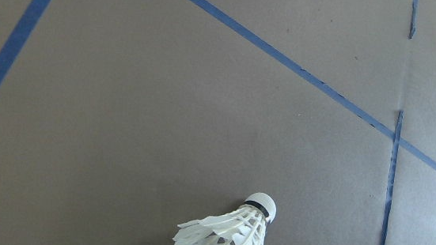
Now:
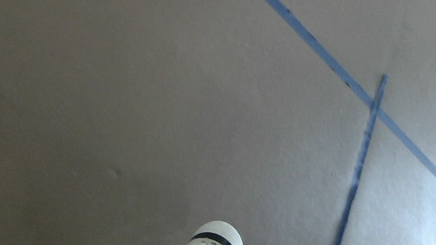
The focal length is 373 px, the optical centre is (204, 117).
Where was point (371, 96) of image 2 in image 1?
[392, 130]
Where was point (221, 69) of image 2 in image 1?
[285, 134]
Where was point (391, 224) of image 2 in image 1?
[422, 228]
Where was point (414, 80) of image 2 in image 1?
[425, 109]
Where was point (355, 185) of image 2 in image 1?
[389, 201]
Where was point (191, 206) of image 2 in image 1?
[277, 233]
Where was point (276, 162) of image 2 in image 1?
[329, 193]
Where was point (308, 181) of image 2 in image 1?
[354, 203]
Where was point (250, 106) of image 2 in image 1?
[306, 156]
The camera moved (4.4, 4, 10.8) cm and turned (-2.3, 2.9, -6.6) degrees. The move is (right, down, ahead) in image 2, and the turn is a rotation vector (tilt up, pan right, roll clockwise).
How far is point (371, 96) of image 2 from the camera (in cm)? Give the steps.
In image 1: (392, 130)
Lens distortion: small
With the camera's turn undone = (392, 130) rotated by (2.3, -2.9, 6.6) degrees = (367, 135)
Shift in y = 135 - 96 = 39 px
Pixels from centre = 135 - 117 = 18 px
Depth = (focal length × move down - pixels from centre × move ahead) / shift = (373 × 4 - 18 × 10.8) / 39 = (1492 - 194.4) / 39 = 1297.6 / 39 = 33.3 cm
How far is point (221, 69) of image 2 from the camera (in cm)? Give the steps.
In image 1: (285, 134)
Lens distortion: small
With the camera's turn undone = (285, 134) rotated by (2.3, -2.9, 6.6) degrees = (264, 127)
Shift in y = 127 - 69 = 58 px
Pixels from centre = 127 - 117 = 10 px
Depth = (focal length × move down - pixels from centre × move ahead) / shift = (373 × 4 - 10 × 10.8) / 58 = (1492 - 108) / 58 = 1384 / 58 = 23.9 cm
